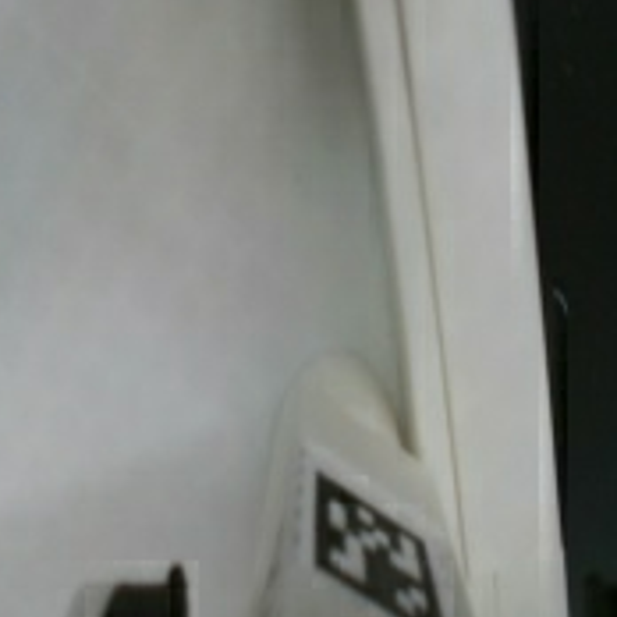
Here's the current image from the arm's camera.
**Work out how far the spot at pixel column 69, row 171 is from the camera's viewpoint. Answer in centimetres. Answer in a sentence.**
The distance from the camera to the spot at pixel column 69, row 171 is 13.8cm.

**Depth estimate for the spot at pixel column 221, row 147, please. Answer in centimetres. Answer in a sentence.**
The spot at pixel column 221, row 147 is at a depth of 13.6cm.

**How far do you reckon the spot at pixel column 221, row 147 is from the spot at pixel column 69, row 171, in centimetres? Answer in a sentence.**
The distance from the spot at pixel column 221, row 147 to the spot at pixel column 69, row 171 is 3.6cm.

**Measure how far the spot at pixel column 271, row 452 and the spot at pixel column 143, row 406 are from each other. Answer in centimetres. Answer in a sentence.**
The actual distance between the spot at pixel column 271, row 452 and the spot at pixel column 143, row 406 is close to 3.3cm.

